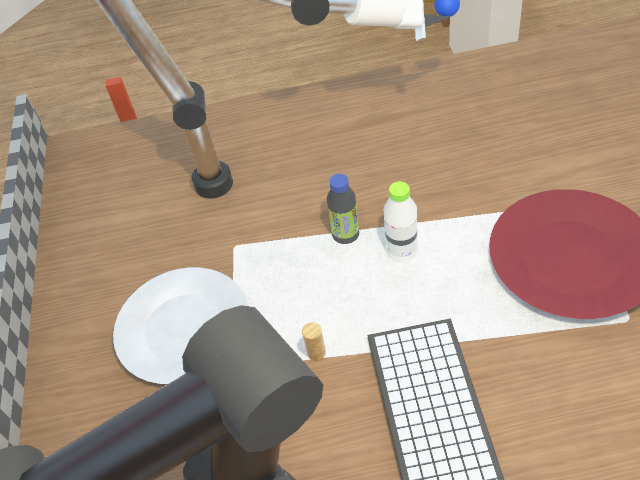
Confirm or deny: the bottle at pixel (342, 210) is wider than 0.9 inches.
yes

